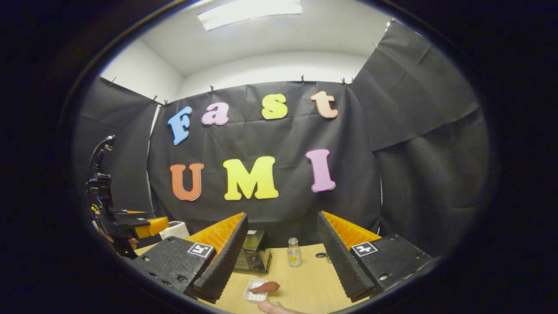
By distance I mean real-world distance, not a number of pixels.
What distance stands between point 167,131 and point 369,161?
1.69m

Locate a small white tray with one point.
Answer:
(254, 295)

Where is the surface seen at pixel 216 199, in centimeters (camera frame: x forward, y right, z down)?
(83.3, -42.6, 30.6)

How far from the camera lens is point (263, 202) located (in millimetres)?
838

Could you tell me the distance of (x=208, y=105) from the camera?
3.255ft

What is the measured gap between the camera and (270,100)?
1016 mm

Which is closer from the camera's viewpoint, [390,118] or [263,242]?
[263,242]

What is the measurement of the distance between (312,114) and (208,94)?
942 mm

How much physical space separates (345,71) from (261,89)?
1017mm

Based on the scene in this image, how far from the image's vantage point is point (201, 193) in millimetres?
840

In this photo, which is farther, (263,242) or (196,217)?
(196,217)

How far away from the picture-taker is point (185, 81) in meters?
1.45

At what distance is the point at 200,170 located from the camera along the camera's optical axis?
0.87 m

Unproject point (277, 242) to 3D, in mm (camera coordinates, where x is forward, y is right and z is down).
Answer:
(767, -16, 617)

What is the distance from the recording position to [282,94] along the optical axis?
1.04 m

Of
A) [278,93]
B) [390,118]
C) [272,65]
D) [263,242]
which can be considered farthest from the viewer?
[272,65]

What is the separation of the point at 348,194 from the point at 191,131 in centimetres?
128.5

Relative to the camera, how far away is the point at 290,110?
3.283ft
